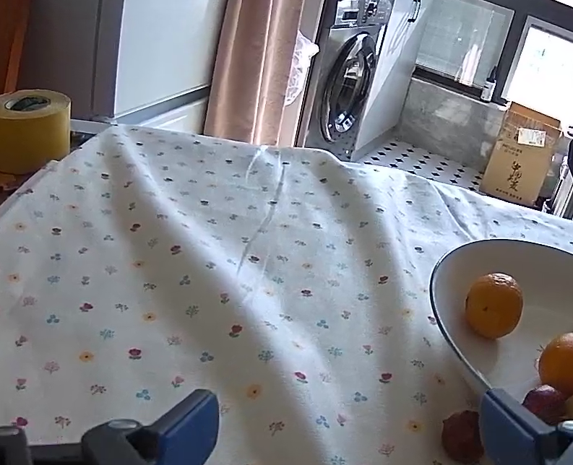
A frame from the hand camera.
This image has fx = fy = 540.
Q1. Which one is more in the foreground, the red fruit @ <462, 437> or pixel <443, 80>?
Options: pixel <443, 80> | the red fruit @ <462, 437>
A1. the red fruit @ <462, 437>

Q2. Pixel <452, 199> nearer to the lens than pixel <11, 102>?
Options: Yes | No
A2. No

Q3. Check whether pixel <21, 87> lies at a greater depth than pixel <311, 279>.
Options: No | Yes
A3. Yes

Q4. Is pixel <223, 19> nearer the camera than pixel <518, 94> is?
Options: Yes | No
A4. Yes

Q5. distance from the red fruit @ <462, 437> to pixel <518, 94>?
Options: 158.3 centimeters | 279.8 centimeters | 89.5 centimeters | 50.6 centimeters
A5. 279.8 centimeters

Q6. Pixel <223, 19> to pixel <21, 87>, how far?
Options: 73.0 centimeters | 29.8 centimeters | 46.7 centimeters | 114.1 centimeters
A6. 46.7 centimeters

